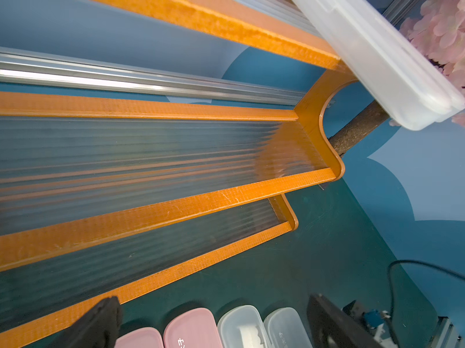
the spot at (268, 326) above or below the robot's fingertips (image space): below
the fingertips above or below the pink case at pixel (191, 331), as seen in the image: above
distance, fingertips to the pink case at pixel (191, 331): 9 inches
